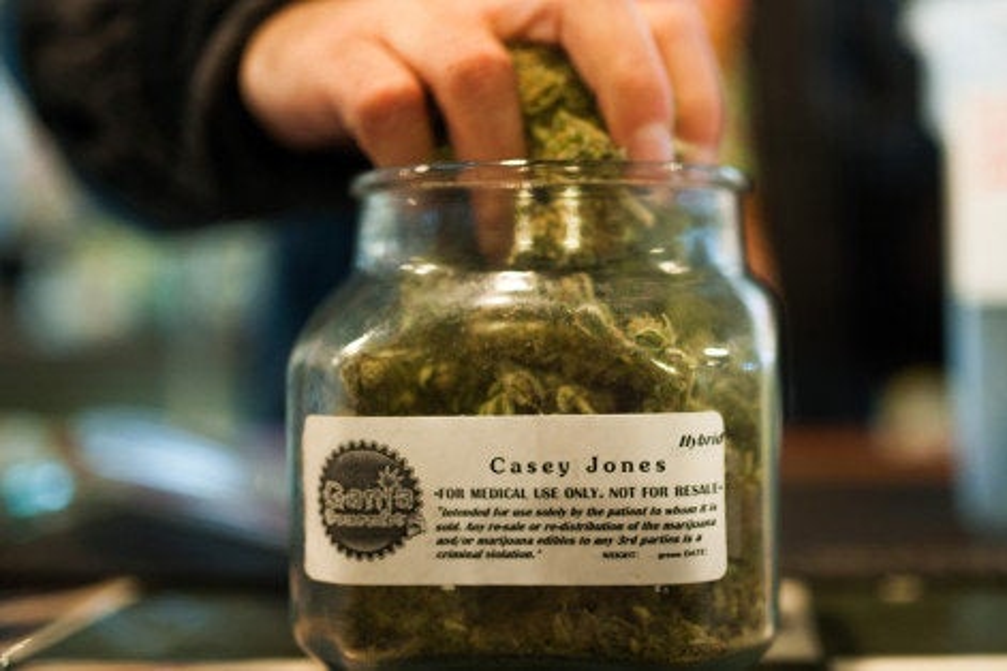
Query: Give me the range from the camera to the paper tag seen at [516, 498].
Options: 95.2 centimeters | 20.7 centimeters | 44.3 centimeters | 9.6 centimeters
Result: 44.3 centimeters
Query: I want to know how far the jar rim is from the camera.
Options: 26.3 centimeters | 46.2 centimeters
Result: 46.2 centimeters
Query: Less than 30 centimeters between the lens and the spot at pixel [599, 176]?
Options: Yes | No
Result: No
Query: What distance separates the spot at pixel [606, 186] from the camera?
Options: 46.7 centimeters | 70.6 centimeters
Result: 46.7 centimeters
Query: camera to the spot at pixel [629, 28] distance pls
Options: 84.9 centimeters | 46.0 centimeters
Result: 46.0 centimeters
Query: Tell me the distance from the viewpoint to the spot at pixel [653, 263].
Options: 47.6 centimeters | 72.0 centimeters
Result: 47.6 centimeters
